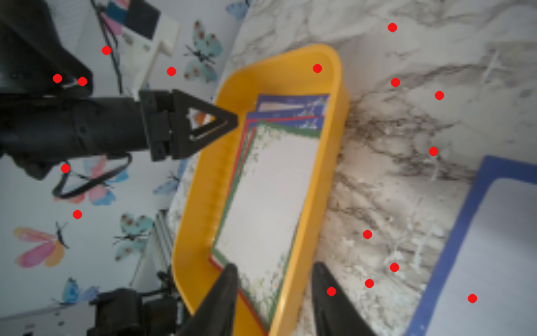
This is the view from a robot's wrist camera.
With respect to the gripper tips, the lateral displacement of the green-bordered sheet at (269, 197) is 2 millimeters left.
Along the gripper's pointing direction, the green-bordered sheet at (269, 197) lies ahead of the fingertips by 186 millimeters.
